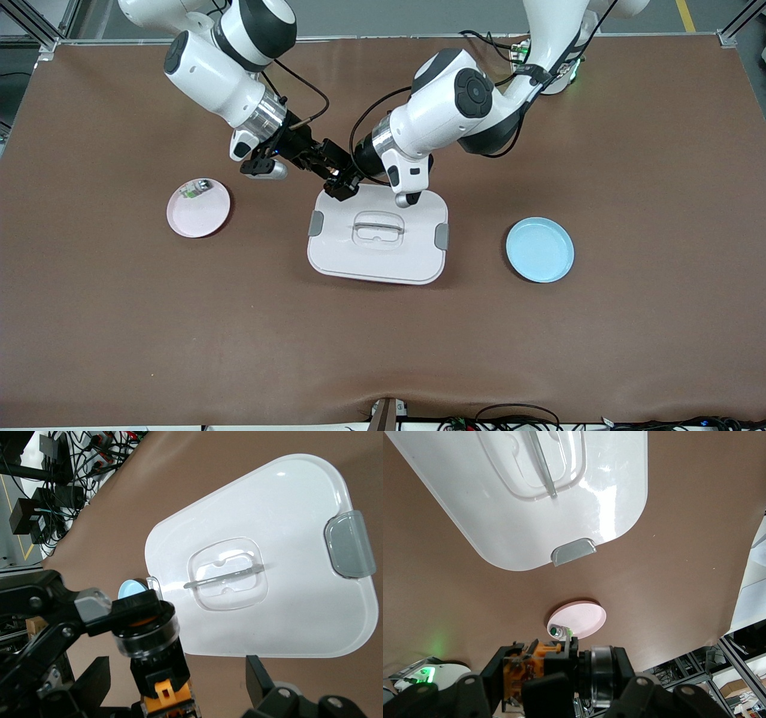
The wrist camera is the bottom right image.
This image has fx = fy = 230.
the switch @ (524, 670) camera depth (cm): 13.1
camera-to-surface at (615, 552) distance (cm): 56.1
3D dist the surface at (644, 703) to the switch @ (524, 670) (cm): 6.9
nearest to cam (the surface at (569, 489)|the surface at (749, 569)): surface at (569, 489)
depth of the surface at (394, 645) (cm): 59.6
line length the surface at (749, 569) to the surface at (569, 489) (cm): 78.2
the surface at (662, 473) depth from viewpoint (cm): 44.8
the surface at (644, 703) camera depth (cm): 9.2
